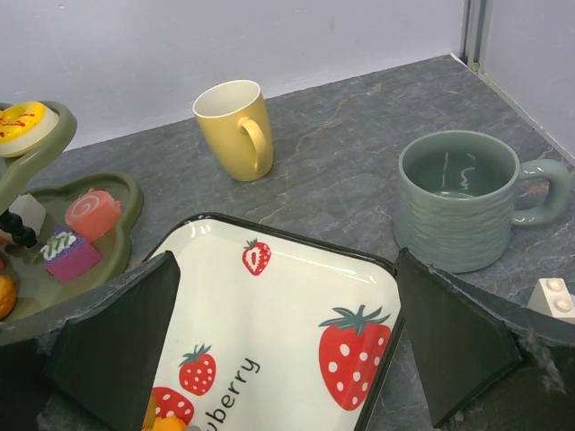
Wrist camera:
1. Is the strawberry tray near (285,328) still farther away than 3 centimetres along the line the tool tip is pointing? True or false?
true
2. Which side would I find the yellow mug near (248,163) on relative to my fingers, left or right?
For the yellow mug near (248,163), it's left.
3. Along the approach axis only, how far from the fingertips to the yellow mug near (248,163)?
Around 0.257 metres forward.
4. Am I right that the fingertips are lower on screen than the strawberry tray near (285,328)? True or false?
False.
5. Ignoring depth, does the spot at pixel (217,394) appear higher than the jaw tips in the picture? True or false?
False.
